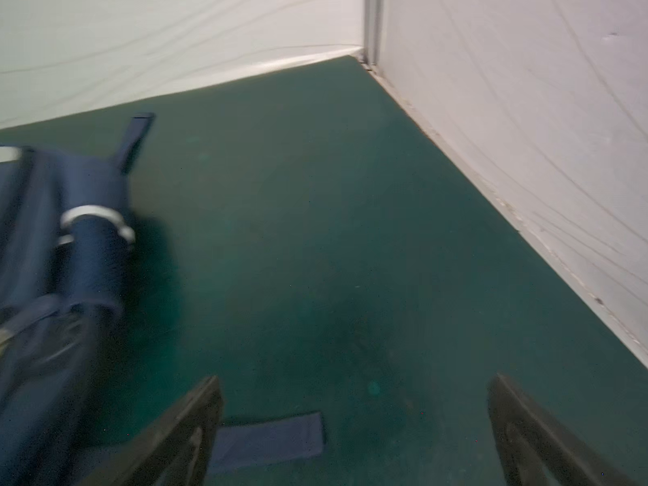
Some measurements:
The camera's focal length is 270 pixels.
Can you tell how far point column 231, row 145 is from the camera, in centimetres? Approximately 38.4cm.
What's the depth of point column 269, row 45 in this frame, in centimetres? Approximately 49.7cm.
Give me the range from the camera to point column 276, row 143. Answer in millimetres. Approximately 382mm.
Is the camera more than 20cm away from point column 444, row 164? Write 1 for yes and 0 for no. 1
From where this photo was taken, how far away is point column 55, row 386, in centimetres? Approximately 19.3cm.
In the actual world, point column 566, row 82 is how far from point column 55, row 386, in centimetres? Approximately 46.0cm.
